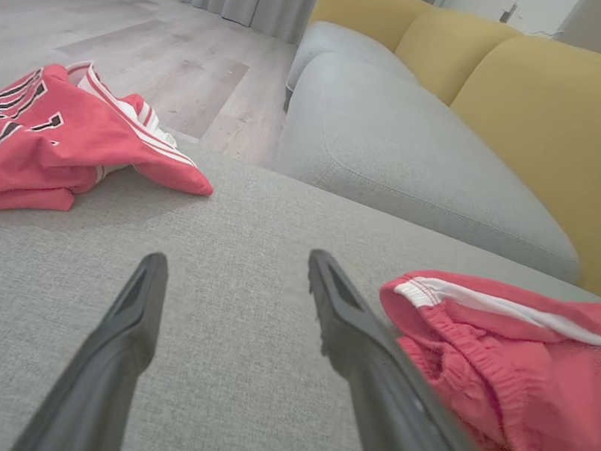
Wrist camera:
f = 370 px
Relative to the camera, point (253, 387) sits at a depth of 20.1 cm.
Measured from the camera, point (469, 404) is 22.2 cm away.
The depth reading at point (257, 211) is 34.0 cm.
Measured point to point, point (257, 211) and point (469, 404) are 21.4 cm apart.
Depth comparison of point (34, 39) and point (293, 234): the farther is point (34, 39).
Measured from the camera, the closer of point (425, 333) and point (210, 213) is point (425, 333).
